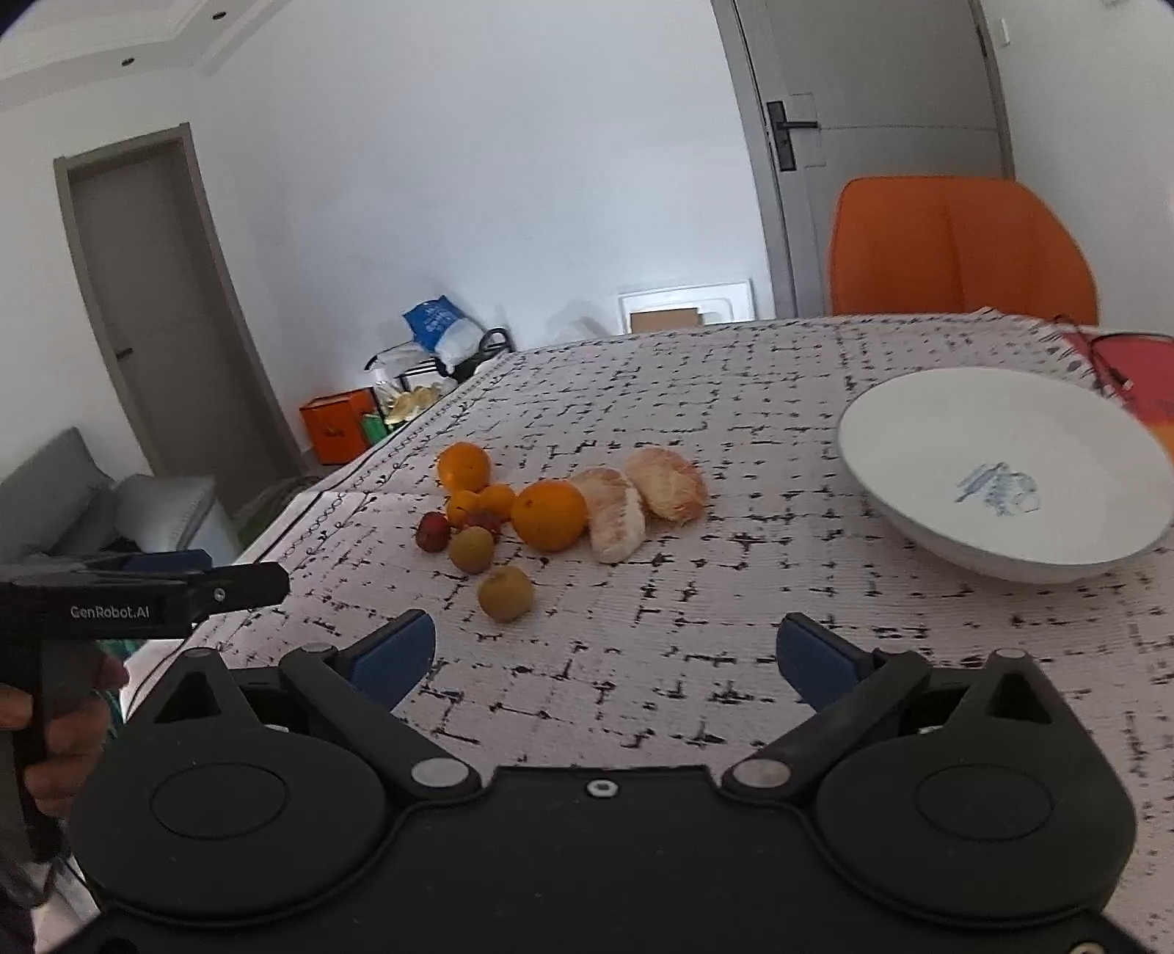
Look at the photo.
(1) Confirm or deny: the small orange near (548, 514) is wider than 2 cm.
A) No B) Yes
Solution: B
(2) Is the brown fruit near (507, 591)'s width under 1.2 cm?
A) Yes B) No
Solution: B
